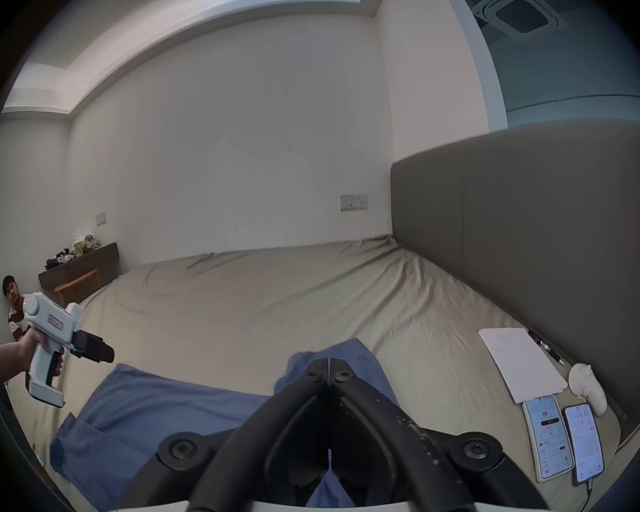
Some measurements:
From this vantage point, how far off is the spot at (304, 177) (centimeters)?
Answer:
Roughly 128.0 centimeters.
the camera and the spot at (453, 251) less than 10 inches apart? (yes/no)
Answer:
No.
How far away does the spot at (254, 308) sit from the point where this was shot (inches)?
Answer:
Roughly 24.5 inches.
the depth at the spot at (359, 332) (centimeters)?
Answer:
Roughly 46.5 centimeters.
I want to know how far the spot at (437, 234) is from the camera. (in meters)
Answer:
Roughly 0.776 meters.
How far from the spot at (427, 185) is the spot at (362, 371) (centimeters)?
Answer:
Roughly 79.6 centimeters.
